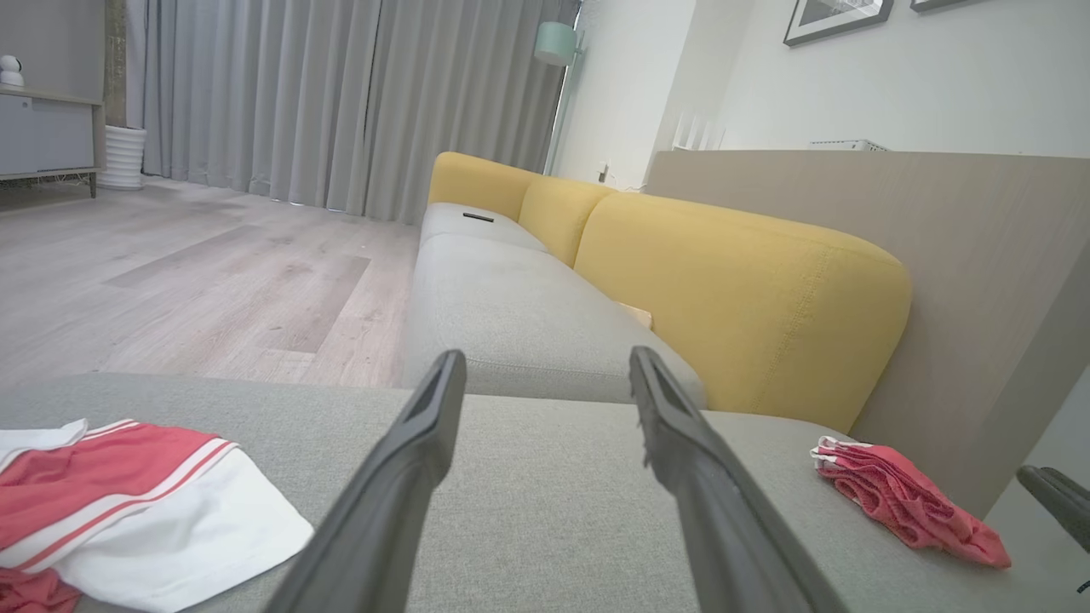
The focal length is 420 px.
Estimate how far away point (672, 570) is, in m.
0.298
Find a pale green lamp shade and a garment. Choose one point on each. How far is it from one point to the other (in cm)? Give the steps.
Pale green lamp shade: at (554, 49), depth ≈ 293.7 cm
Garment: at (872, 473), depth ≈ 42.6 cm
Offset in the image plane ≈ 214.5 cm
Depth offset = 293.7 − 42.6 = 251.1 cm
Distance = √(offset in the image plane² + depth offset²) = √(214.5² + 251.1²) = 330.2 cm
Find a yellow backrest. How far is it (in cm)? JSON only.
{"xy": [773, 296], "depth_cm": 78.2}
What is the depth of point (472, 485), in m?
0.331
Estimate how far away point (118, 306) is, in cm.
117.4
